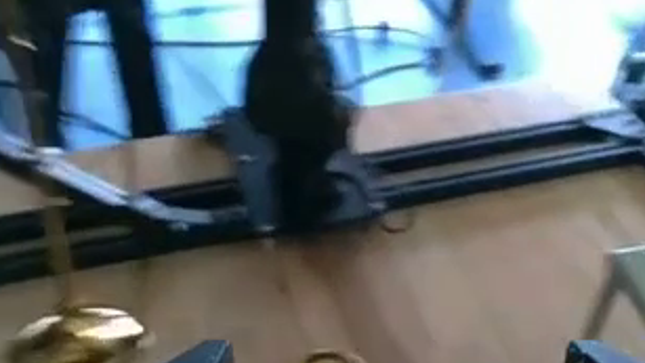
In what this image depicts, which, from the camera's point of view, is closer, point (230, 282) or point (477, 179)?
point (230, 282)

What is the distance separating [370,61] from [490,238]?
2.025 m

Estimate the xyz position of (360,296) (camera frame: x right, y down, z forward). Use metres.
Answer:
(0.034, 0.103, 0.594)

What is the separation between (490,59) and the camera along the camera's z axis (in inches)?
102.93

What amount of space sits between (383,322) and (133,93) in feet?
2.307

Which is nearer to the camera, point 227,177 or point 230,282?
point 230,282

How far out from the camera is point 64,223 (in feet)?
2.130

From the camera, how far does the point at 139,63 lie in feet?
3.580

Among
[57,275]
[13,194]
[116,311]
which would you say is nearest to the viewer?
[116,311]

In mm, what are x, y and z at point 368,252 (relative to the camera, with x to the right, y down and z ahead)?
(44, 68, 637)

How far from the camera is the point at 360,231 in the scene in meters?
0.660

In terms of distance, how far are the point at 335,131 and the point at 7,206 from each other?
0.333 m

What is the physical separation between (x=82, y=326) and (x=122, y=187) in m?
0.199

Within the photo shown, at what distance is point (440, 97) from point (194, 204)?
0.335 metres

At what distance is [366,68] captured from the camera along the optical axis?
8.444 ft

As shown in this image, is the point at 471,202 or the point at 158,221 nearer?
the point at 158,221

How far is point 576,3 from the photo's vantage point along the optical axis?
3010 millimetres

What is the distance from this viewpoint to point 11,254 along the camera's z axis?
62.1 centimetres

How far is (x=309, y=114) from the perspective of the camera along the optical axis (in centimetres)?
59.9

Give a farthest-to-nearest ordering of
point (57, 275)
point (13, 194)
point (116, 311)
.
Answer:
point (13, 194)
point (57, 275)
point (116, 311)

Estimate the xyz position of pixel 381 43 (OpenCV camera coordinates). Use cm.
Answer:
(23.4, -53.6, 272.6)

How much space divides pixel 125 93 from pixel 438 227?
2.143 feet

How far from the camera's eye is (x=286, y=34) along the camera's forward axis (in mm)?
564
